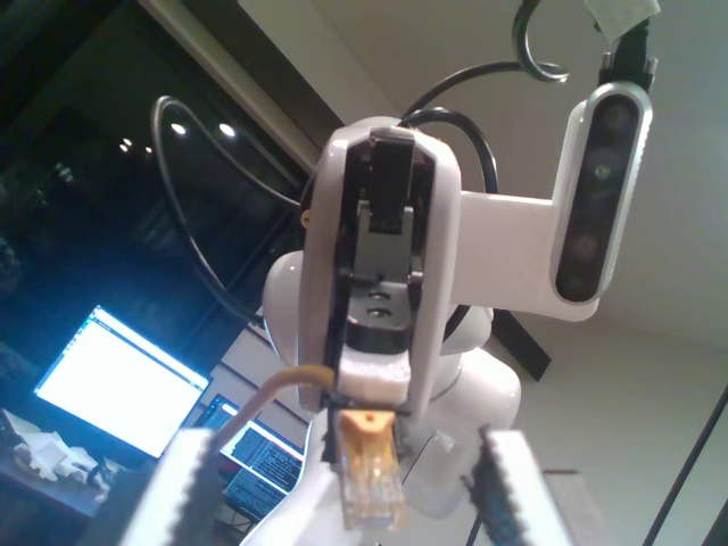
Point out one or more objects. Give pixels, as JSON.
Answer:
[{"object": "plug", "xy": [372, 485]}]

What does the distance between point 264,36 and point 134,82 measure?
1.858ft

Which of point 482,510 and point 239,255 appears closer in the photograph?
point 482,510

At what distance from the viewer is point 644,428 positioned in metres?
2.821

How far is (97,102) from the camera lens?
2622mm

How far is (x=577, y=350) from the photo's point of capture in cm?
328.1

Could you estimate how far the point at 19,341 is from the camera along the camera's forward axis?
250.8cm

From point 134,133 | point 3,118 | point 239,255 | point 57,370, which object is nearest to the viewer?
point 57,370

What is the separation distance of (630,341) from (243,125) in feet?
6.386

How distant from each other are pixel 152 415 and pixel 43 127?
1157mm

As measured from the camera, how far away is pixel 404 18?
237.2 centimetres

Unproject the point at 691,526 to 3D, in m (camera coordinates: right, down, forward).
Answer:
(1.159, 0.882, 2.490)

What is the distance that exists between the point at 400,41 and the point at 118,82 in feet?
3.543

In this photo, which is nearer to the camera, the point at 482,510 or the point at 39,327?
the point at 482,510

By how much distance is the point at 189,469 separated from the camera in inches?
4.60

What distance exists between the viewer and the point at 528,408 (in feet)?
10.639

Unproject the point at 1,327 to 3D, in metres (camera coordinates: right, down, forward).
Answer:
(-1.285, 0.173, 2.474)

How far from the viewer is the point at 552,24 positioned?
6.706 ft
